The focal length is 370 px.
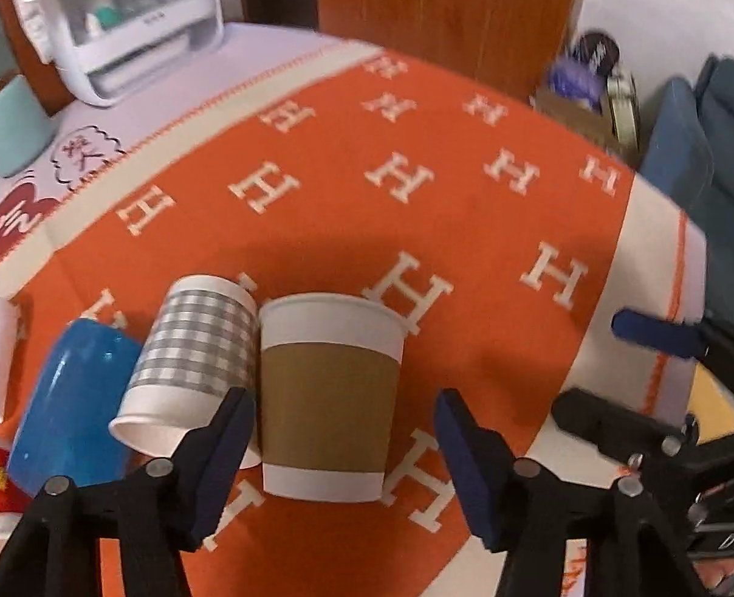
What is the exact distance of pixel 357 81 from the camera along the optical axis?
1.335 ft

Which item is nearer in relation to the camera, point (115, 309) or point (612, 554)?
point (612, 554)

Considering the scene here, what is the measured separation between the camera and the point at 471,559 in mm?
159

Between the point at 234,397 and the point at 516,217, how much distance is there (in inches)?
10.39

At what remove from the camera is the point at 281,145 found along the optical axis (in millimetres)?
328

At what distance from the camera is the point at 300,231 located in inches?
10.64

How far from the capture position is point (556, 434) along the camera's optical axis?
19.7 cm

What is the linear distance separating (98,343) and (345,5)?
2.422 metres

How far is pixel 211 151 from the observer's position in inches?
12.74

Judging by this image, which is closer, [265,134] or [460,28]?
[265,134]

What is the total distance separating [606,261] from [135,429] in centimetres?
35.3

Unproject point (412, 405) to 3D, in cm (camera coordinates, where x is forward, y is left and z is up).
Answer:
(20.5, -2.6, -6.1)

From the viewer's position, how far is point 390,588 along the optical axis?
0.493ft

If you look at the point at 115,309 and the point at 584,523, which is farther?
the point at 115,309

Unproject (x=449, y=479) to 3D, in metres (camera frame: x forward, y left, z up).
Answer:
(0.183, -0.046, -0.099)

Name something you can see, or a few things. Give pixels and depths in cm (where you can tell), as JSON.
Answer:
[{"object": "teal container", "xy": [11, 120]}, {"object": "grey checked cup", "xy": [194, 363], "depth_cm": 14.7}, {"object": "white appliance", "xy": [125, 9], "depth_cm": 31.8}, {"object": "blue cup", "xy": [71, 399], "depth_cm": 13.7}, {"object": "brown sleeve", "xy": [326, 393], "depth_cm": 14.7}]

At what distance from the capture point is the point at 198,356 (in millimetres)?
151

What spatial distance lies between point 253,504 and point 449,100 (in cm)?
43.9
